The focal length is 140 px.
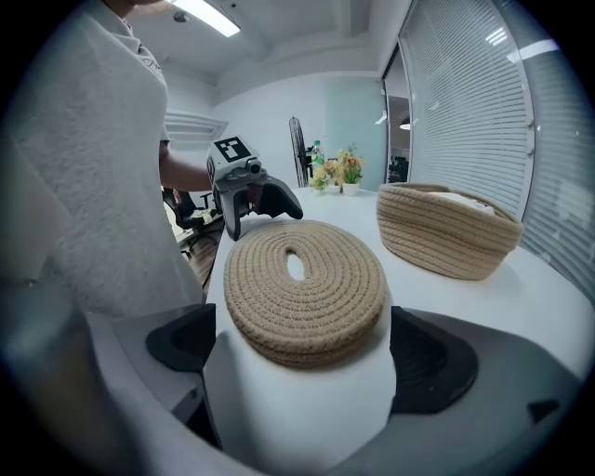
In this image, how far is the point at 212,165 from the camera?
19.8 centimetres

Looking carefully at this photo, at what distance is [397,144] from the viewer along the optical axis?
155.9 centimetres

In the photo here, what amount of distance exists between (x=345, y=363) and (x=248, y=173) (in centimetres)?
28.2

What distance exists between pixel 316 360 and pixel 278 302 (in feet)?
0.156

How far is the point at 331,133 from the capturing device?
5.887ft

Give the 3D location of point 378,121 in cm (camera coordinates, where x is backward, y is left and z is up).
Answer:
(-151.1, -115.1, 169.7)

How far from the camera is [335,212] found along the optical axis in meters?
0.335

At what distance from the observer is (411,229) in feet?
0.457

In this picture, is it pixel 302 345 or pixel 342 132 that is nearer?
pixel 302 345

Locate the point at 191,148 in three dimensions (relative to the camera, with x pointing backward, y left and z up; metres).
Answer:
(-1.983, 1.999, 1.698)

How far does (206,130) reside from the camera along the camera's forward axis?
2097 millimetres

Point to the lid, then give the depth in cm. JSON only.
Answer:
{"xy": [302, 284], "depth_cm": 11.7}

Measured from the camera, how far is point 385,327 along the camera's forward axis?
88 mm

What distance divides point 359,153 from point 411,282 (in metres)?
2.297

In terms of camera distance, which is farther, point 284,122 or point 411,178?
point 284,122

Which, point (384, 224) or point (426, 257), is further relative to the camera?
point (384, 224)

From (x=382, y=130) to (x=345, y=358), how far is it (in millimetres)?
2520

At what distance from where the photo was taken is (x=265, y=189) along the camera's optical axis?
0.884ft
